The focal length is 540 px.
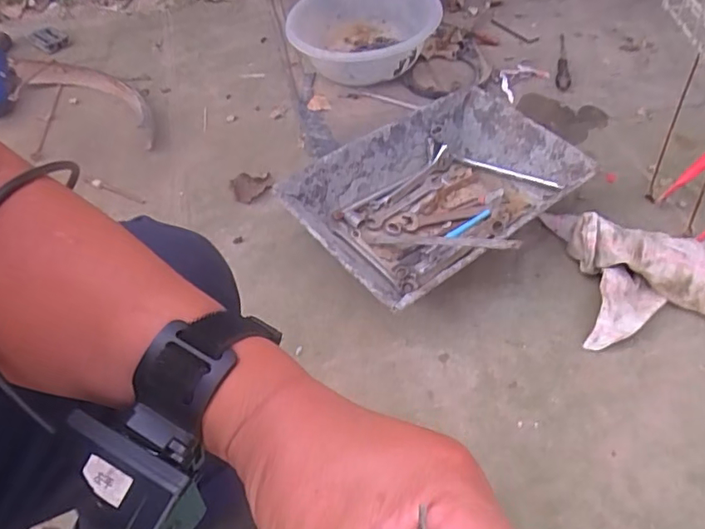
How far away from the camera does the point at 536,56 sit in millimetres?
1191

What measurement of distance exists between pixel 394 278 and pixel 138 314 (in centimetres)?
63.9

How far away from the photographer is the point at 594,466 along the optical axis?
27.49 inches

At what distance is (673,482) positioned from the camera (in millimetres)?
674

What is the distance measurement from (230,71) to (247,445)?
1.25 m

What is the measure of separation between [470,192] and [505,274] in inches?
7.02

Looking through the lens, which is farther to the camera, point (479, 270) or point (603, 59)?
point (603, 59)

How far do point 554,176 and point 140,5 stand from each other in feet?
4.00

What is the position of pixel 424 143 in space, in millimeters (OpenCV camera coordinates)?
(131, -221, 986)

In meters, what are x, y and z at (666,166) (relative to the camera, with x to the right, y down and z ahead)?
(0.552, -0.172, 0.952)

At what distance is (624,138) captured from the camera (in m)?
1.03

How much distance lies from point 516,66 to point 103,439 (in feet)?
3.67

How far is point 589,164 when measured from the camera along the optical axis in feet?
2.87

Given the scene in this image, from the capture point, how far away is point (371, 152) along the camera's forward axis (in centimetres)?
95.6

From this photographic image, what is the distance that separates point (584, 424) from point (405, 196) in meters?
0.47

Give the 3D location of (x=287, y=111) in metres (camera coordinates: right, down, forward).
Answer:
(-0.143, -0.336, 1.182)

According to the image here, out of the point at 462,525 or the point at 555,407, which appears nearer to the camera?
the point at 462,525

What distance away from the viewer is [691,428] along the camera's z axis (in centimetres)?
71.6

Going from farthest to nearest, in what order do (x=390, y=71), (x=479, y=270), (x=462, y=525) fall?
(x=390, y=71) → (x=479, y=270) → (x=462, y=525)

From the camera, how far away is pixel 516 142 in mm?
951

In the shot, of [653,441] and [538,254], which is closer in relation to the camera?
[653,441]

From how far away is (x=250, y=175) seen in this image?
1.04 m

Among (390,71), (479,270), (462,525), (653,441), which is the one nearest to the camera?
(462,525)
